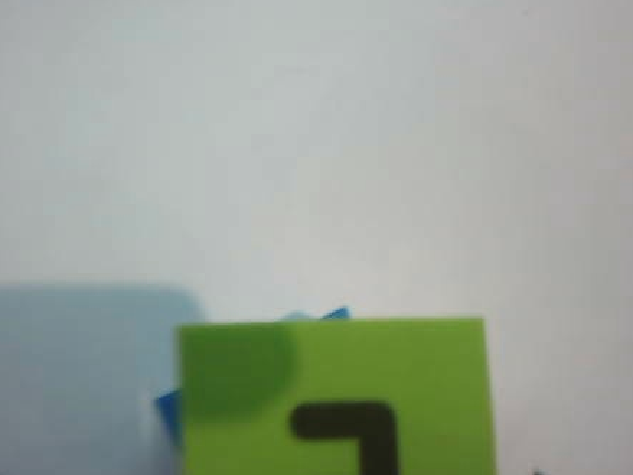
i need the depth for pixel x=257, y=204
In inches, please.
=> That's 8.1 in.
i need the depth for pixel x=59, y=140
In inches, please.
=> That's 8.0 in.
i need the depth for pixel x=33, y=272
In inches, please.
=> That's 7.7 in.
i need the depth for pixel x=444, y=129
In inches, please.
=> That's 8.5 in.
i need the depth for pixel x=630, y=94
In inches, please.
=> That's 8.9 in.
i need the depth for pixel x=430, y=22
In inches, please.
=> That's 8.7 in.
